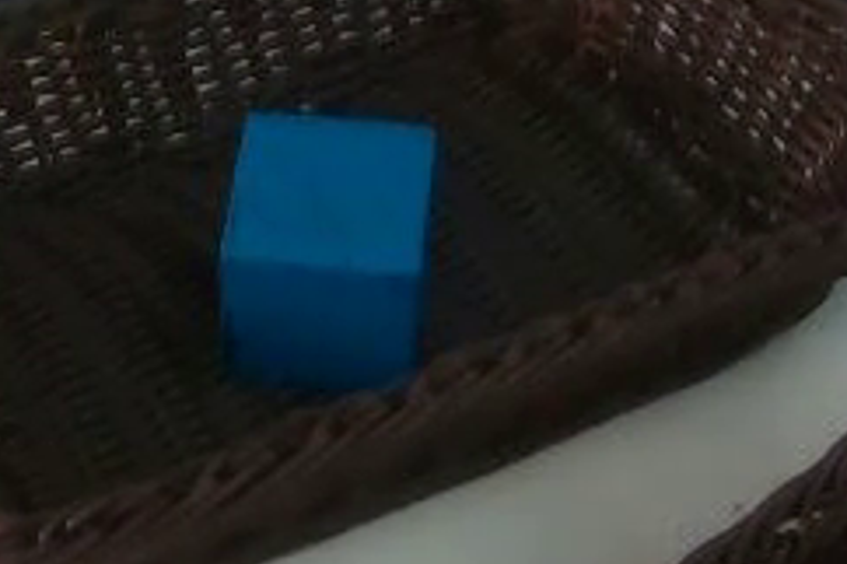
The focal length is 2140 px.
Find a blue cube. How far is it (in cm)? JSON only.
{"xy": [323, 264], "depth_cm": 51.8}
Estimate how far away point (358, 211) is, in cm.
52.8
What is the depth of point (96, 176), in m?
0.616
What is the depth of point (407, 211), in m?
0.527
